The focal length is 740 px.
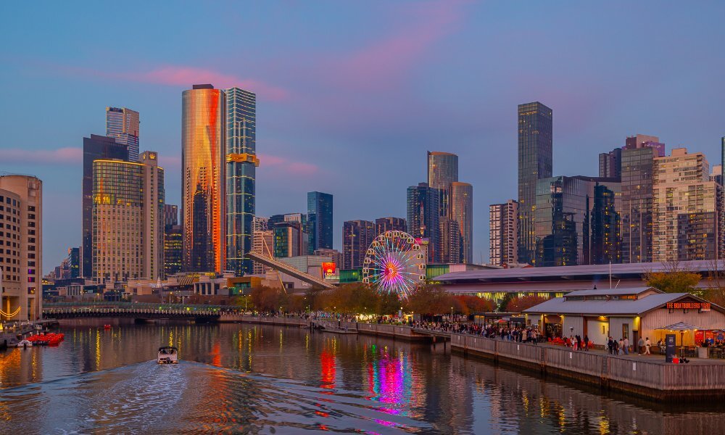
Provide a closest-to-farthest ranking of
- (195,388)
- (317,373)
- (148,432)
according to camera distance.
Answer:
(148,432) < (195,388) < (317,373)

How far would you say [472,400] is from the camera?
2392 inches

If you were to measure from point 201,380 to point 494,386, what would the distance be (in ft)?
89.9

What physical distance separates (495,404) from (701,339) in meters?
21.4

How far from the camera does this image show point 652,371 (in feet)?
181

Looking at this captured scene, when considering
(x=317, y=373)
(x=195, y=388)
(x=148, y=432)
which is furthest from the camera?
(x=317, y=373)

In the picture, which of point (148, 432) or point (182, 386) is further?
point (182, 386)

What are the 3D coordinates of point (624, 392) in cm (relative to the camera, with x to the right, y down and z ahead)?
(2094, 1399, 5891)

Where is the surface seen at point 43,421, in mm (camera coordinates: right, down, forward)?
(-21554, 13805, 49875)

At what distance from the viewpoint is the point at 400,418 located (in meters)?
51.2

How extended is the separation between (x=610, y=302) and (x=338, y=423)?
38072mm

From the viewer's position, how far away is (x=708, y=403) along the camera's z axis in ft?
176

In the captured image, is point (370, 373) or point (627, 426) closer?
point (627, 426)

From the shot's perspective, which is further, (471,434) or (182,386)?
(182,386)

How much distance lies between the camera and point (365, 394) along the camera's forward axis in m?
62.2

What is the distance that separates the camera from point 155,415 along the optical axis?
51.4 m

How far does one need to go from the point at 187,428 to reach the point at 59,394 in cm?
1934

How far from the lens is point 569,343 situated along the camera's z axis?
77125mm

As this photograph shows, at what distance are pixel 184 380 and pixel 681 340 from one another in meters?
45.2

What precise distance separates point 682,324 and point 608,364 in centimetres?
800

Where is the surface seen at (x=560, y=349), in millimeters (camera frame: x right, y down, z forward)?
(19225, 12805, 71750)

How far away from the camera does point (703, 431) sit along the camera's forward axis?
47.1m

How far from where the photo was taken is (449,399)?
6131 centimetres
